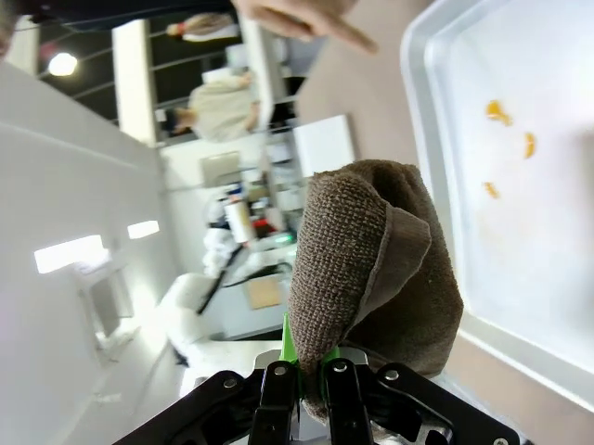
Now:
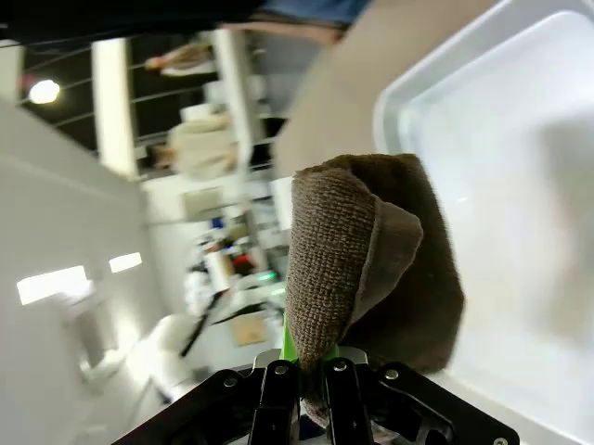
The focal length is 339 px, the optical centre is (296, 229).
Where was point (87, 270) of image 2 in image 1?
[104, 239]
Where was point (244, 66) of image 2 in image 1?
[267, 29]
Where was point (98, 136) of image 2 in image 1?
[118, 105]
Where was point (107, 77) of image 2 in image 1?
[124, 47]
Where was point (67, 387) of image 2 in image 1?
[82, 353]
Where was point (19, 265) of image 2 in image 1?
[35, 232]
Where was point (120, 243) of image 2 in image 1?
[138, 210]
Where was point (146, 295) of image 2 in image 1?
[163, 262]
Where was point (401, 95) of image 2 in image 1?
[427, 29]
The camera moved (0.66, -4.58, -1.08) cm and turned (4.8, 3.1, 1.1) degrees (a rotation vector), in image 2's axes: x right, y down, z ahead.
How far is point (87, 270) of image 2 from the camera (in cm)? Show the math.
Same point in image 1: (104, 239)
Lens distortion: too large to triangulate
Depth: about 306.4 cm
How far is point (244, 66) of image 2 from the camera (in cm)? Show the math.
Same point in image 1: (267, 29)
Lens distortion: too large to triangulate
Depth: about 189.8 cm
